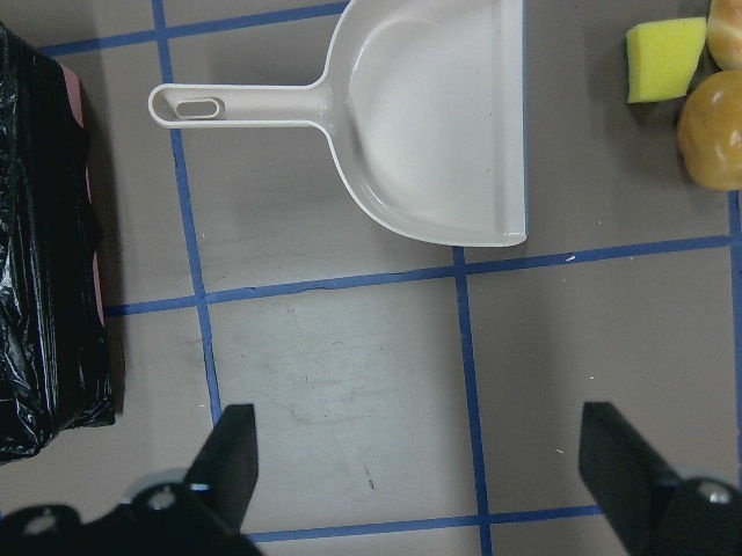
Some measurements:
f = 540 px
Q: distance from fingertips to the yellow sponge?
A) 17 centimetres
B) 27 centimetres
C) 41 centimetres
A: C
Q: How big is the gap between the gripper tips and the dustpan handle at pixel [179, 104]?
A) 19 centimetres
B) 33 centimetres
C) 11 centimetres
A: B
